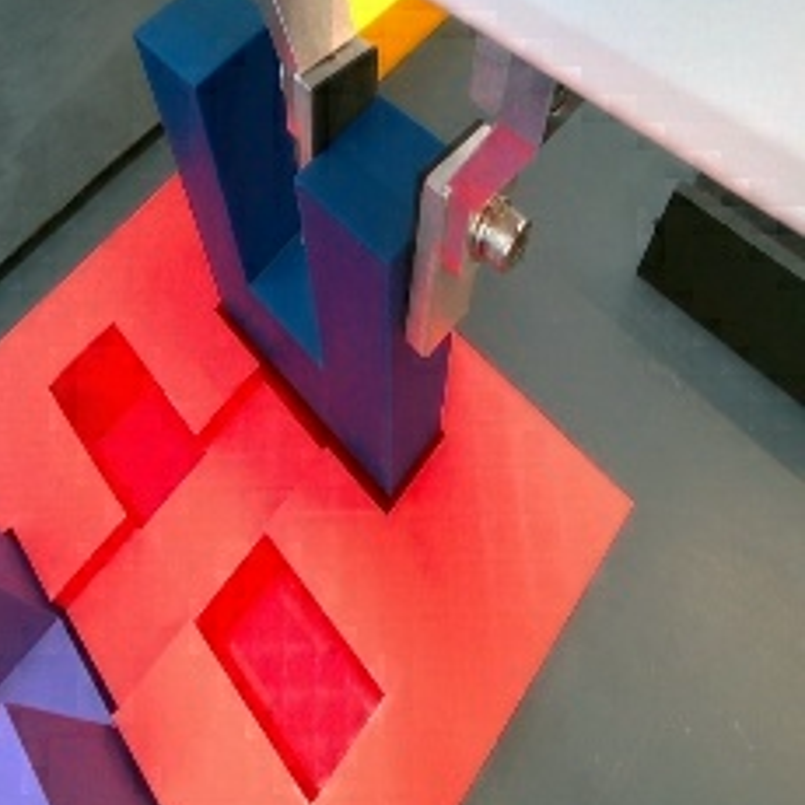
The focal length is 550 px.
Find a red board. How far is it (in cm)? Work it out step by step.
Position in the image: (418, 628)
Edges: (44, 305), (489, 750)
Span in the image = sqrt((489 - 44)^2 + (750 - 305)^2) = 629 px
Real span ≈ 22.8 cm
Depth = focal length * real span / span in the image = 550 * 22.8 / 629 = 19.9 cm
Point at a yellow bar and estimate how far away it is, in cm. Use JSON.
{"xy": [390, 15], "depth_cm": 34.4}
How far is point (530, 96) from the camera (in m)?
0.095
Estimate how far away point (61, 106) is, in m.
0.331
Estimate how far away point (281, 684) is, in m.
0.224
